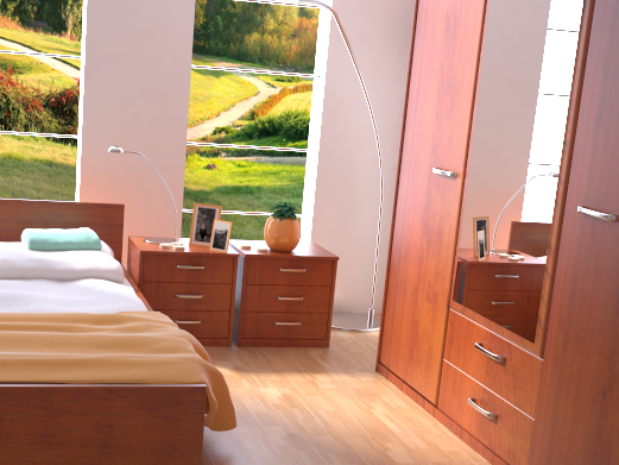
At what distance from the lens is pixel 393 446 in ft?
11.8

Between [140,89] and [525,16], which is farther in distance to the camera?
[140,89]

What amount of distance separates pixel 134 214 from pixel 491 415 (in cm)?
233

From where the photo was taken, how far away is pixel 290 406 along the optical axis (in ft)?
12.9

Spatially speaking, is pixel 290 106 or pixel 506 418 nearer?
pixel 506 418

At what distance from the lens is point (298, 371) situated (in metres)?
4.41

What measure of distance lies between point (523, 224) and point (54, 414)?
1570 millimetres

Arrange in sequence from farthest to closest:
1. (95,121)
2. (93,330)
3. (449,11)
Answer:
(95,121)
(449,11)
(93,330)

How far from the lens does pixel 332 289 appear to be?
480 cm

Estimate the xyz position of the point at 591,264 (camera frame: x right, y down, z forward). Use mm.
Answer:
(794, 93, 3027)

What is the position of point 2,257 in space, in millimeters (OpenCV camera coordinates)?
(-1257, 101, 4267)

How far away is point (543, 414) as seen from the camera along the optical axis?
3.22 meters

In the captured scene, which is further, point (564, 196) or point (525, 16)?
point (525, 16)

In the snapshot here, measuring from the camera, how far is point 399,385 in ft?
14.1

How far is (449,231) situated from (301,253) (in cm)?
103

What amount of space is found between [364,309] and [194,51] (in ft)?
8.01

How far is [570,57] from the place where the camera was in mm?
3183

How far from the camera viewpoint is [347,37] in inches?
211

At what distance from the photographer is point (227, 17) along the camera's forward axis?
280 inches

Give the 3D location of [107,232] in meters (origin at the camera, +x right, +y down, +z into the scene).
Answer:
(-0.95, 0.00, 4.91)

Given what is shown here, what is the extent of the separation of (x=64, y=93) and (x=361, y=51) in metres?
2.48

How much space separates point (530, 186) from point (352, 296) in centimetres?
234

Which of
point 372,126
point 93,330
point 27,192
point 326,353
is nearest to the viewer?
point 93,330
